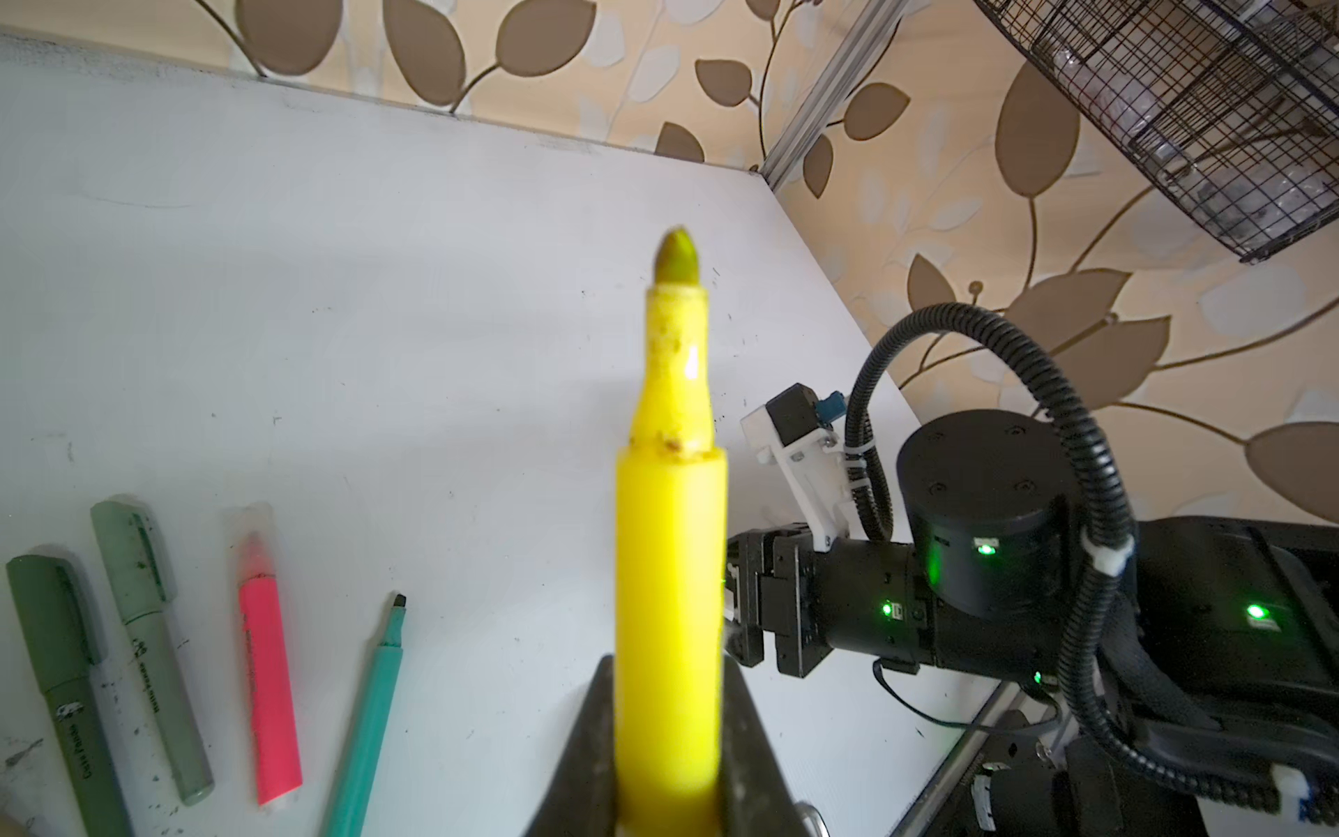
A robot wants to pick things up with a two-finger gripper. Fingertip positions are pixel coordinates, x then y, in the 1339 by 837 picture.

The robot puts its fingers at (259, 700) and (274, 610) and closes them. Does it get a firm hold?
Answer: No

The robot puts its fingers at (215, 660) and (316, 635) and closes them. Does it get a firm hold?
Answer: Yes

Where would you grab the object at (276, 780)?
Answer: [[214, 672], [315, 636]]

